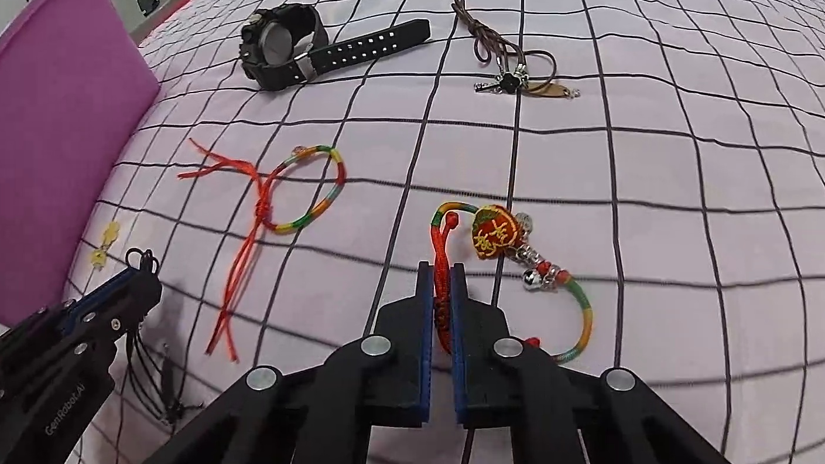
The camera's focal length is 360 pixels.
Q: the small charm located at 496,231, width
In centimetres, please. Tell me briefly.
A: The small charm located at 496,231 has a width of 1.9 cm.
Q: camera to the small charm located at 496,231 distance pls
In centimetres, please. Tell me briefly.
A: From the lens, the small charm located at 496,231 is about 13.6 cm away.
